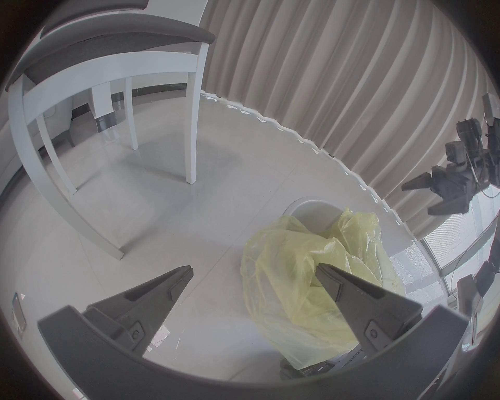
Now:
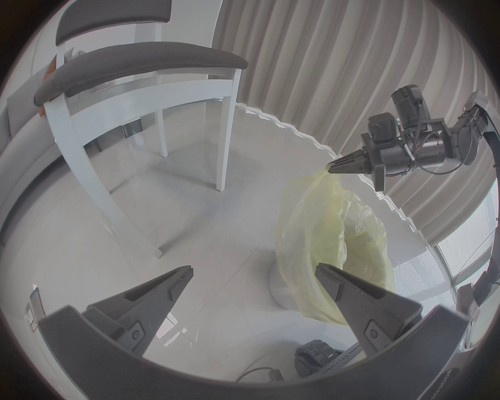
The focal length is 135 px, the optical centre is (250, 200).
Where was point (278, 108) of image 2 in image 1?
[260, 103]
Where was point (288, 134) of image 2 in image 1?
[269, 128]
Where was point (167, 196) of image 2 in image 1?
[133, 190]
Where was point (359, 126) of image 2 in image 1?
[343, 120]
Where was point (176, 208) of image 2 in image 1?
[141, 204]
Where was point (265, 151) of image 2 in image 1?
[243, 143]
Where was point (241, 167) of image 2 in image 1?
[216, 159]
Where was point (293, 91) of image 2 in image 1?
[275, 84]
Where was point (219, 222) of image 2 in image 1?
[188, 218]
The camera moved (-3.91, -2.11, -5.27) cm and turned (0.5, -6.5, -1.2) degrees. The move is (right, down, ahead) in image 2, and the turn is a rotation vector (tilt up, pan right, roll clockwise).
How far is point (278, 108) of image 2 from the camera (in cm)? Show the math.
In image 1: (260, 103)
Lens distortion: too large to triangulate
Depth ≈ 123.4 cm
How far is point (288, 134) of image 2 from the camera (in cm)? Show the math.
In image 1: (269, 128)
Lens distortion: too large to triangulate
Depth ≈ 113.4 cm
